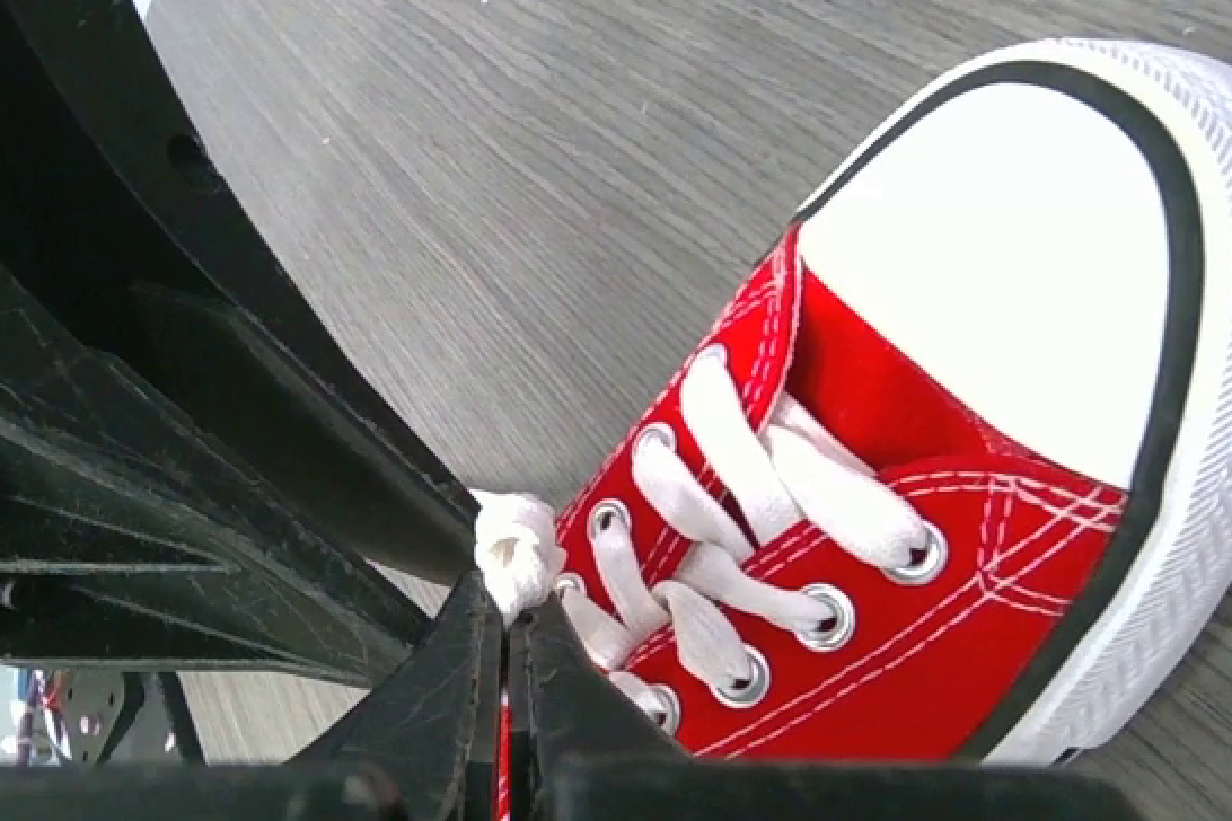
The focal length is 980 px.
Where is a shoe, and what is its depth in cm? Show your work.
Location: (890, 555)
Endpoints: (781, 236), (1176, 661)
Size in the image = √((1176 - 781)² + (661 - 236)²) = 580 px
Actual size ≈ 8.5 cm
Distance from the camera = focal length · actual size / size in the image = 980 · 8.5 / 580 = 14.4 cm
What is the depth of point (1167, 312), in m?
0.12
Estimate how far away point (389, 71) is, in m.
0.34
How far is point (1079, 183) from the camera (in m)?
0.12
